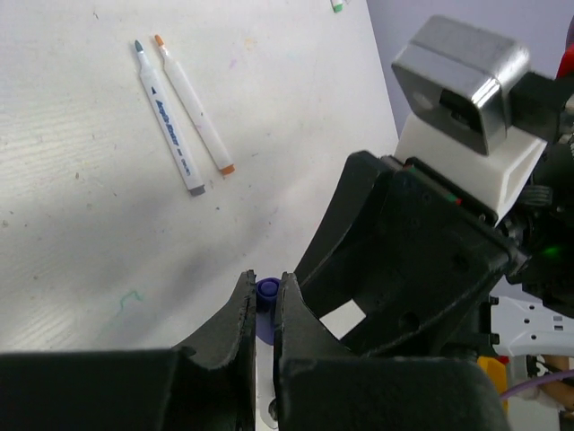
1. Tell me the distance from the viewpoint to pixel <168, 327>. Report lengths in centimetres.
24.1 centimetres
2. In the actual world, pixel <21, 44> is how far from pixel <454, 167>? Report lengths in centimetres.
22.8 centimetres
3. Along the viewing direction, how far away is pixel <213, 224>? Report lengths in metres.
0.281 metres
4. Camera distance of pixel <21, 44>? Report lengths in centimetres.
18.5 centimetres
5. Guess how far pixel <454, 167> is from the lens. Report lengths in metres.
0.150 metres
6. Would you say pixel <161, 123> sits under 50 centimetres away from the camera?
yes
